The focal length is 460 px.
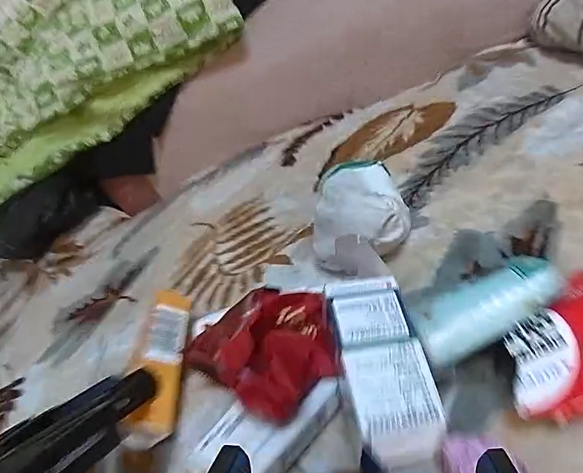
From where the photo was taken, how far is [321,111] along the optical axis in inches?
23.03

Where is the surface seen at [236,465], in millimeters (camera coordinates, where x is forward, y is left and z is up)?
(101, 15, -55)

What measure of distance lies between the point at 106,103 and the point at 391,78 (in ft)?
1.26

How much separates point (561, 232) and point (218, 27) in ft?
1.54

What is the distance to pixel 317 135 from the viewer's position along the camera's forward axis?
20.62 inches

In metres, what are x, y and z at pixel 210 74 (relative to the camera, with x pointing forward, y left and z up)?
(0.583, 0.113, 0.222)

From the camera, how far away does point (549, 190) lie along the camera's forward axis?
10.41 inches

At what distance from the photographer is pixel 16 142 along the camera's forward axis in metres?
0.59

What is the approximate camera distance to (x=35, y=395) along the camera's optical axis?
36.8 cm

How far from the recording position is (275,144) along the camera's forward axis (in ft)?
1.85

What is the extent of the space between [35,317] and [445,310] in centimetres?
51.7

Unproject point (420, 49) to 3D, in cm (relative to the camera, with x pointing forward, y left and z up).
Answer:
(54.5, -15.6, 25.4)

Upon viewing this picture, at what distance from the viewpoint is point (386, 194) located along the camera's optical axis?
294mm

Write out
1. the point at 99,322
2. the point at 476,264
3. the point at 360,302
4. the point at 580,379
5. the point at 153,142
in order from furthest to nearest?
the point at 153,142, the point at 99,322, the point at 476,264, the point at 360,302, the point at 580,379

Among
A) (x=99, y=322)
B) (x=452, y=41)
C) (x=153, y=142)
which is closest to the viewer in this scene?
(x=99, y=322)

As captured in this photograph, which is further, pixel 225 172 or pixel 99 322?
pixel 225 172

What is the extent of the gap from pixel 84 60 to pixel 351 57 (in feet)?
1.18

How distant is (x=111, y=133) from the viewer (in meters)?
0.61

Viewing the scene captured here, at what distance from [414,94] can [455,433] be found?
1.417 ft

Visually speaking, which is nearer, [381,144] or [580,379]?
[580,379]

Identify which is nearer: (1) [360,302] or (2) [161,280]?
(1) [360,302]

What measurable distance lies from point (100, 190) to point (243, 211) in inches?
13.42

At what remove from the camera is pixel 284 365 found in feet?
0.61
